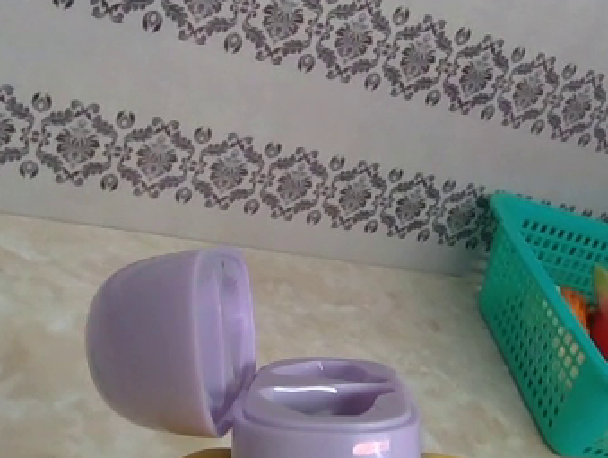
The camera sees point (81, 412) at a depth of 41.8 centimeters.
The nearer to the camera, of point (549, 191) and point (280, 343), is point (280, 343).
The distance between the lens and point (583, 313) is 63.6 centimeters.
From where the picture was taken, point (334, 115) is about 57.9 centimeters away.
